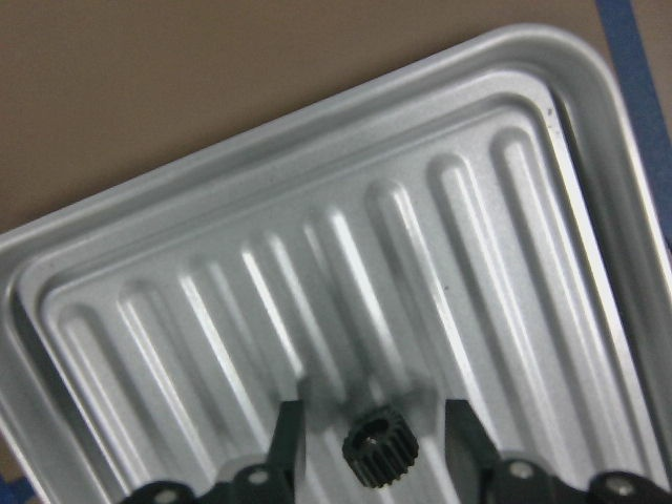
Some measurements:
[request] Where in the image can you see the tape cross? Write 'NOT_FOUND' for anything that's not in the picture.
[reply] NOT_FOUND
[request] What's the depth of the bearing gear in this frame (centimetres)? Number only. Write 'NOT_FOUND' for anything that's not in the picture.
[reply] 14.1
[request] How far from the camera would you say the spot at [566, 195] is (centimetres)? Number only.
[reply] 15.0
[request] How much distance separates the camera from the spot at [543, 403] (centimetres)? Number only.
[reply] 16.1
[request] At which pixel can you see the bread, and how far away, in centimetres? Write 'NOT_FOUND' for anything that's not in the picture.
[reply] NOT_FOUND
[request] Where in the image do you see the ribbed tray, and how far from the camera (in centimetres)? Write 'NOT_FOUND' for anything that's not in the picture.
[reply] [263, 131], 13.4 cm
